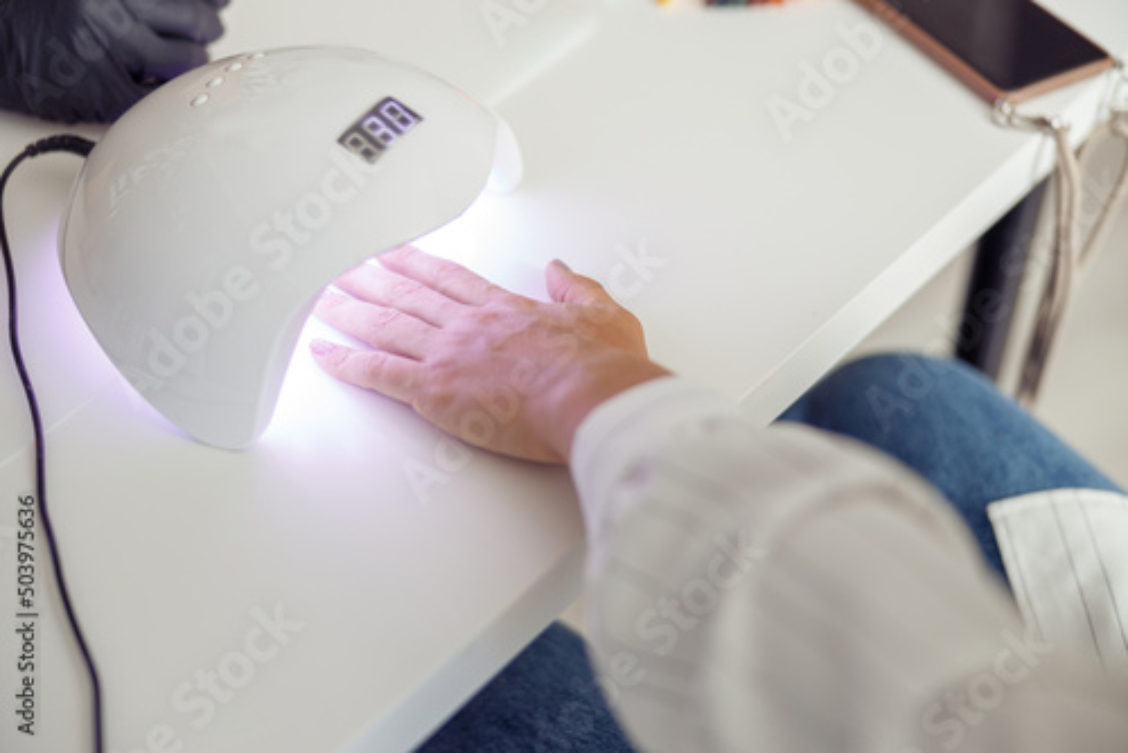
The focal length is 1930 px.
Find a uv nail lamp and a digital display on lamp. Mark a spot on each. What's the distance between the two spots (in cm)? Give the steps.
Uv nail lamp: at (258, 215), depth ≈ 87.4 cm
Digital display on lamp: at (380, 129), depth ≈ 89.6 cm
Offset in the image plane ≈ 6.7 cm
Depth offset = 89.6 − 87.4 = 2.2 cm
Total distance = √(offset in the image plane² + depth offset²) = √(6.7² + 2.2²) = 7.1 cm
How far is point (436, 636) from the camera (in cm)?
84.7
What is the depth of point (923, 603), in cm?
75.1
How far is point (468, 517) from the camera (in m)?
0.882
